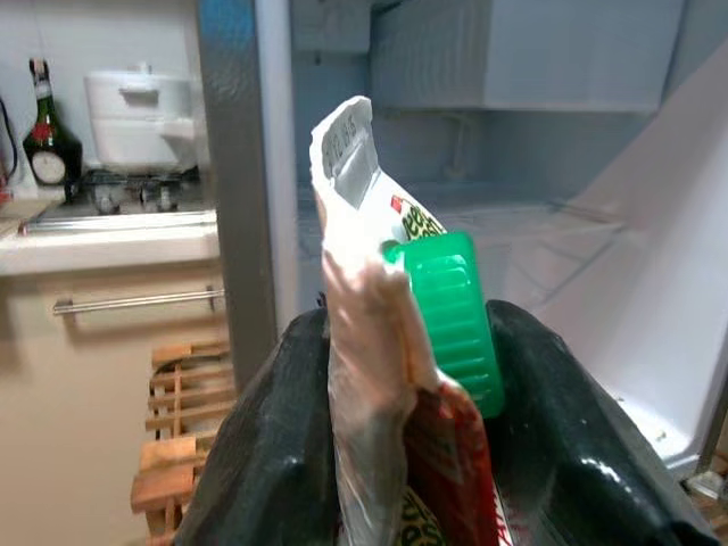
[INFO] measured depth of the spot at (530, 96): 34.3 centimetres
[INFO] the spot at (472, 120) vs the spot at (671, 156) depth delta: 19.8 centimetres
[INFO] more distant: the spot at (465, 379) or the spot at (173, 324): the spot at (173, 324)
